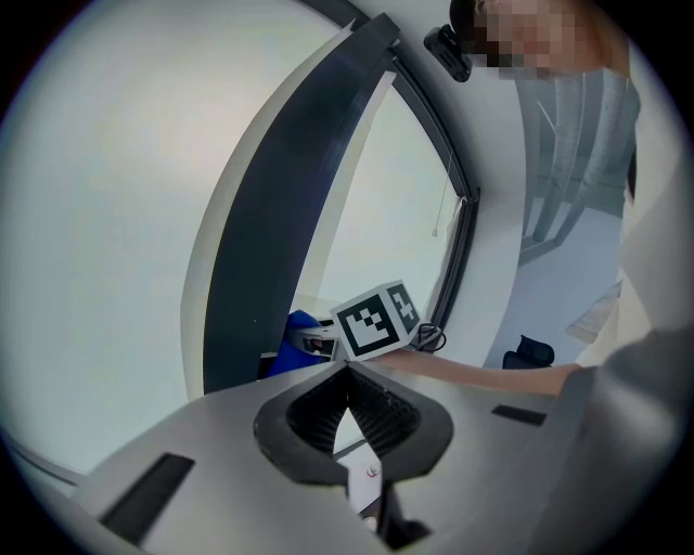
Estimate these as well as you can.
The distance of the surface at (490, 311) from the cloth seen at (284, 360) is about 0.88 metres.
Relative to the camera, the surface at (370, 210) sits at a depth of 0.40 metres.
Straight-line distance, the surface at (247, 352) to the surface at (370, 210): 0.39 metres.
Looking through the camera, the surface at (434, 276) is about 0.75 metres away.
